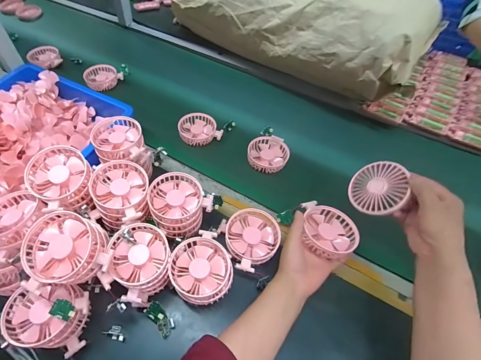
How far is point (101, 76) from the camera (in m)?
0.762
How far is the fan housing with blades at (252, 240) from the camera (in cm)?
46.4
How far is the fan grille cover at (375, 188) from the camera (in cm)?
43.0
